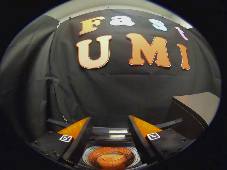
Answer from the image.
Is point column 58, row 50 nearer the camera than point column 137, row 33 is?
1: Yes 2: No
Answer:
2
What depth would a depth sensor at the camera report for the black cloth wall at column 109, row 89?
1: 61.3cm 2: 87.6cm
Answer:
1
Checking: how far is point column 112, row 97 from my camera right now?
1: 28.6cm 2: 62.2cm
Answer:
2
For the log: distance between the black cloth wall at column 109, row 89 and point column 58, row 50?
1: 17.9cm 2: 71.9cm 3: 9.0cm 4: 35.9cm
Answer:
2
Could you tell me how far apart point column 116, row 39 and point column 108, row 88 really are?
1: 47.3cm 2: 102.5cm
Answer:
1
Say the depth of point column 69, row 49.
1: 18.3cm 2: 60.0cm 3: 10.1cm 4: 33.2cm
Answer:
2
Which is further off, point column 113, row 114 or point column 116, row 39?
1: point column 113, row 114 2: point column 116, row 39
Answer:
1
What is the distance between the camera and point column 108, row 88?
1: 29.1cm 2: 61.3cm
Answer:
2
